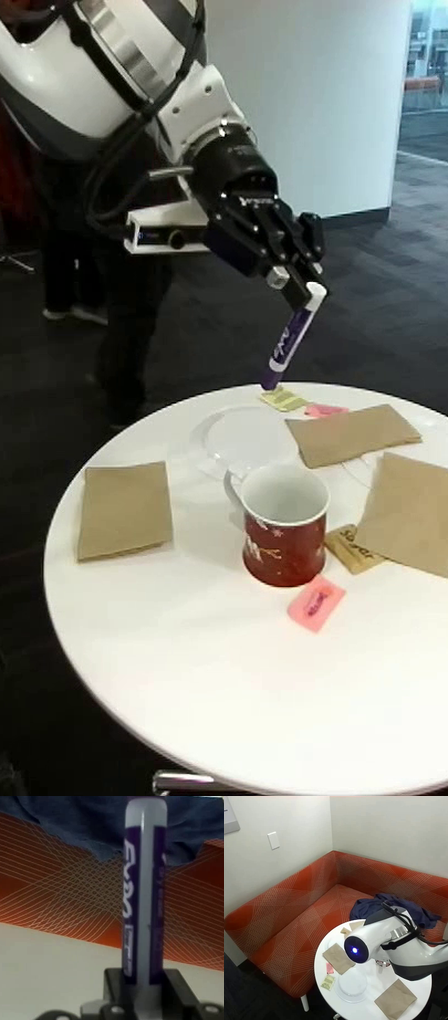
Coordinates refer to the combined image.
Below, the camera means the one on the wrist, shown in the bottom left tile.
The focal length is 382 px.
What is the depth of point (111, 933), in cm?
111.6
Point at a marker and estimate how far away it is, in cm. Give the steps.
Pixel: (144, 898)
Endpoints: (124, 891), (162, 892)
Apparent span = sqrt((162 - 124)**2 + (892 - 891)**2) = 38 px
Actual span ~ 1.6 cm
Distance from the camera = focal length * actual span / apparent span = 382 * 1.6 / 38 = 16.1 cm
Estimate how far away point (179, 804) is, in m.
0.836
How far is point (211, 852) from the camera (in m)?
1.110
